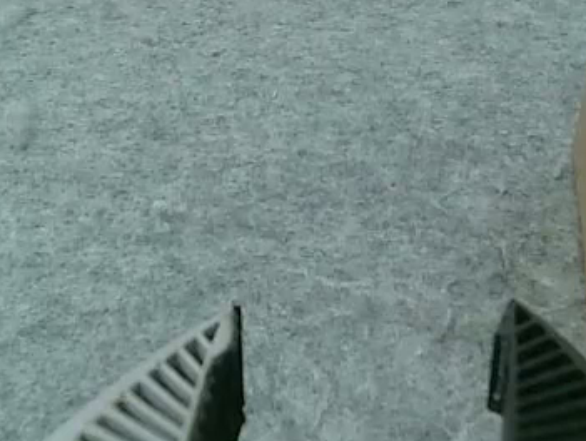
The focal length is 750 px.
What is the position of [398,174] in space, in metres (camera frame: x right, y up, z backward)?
(0.038, 0.017, -0.273)

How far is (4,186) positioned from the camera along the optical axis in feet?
0.921

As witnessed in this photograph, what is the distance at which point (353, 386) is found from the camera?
0.219 m

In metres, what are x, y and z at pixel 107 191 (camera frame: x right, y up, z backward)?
(-0.067, 0.011, -0.276)

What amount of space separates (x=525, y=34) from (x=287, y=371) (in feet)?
0.664

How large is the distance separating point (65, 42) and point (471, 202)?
0.195 m

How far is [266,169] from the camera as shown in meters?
0.278

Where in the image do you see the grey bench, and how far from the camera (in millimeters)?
(127,129), 298 millimeters

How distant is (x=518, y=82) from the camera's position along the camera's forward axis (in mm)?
309

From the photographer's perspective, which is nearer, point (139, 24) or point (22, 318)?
point (22, 318)

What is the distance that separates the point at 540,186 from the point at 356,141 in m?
0.069

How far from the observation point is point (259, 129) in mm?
293

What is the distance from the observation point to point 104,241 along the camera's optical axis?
0.852 feet

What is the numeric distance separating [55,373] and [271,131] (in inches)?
4.71

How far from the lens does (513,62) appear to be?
1.047 feet

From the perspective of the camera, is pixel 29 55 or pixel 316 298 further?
pixel 29 55

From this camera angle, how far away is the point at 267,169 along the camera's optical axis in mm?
278
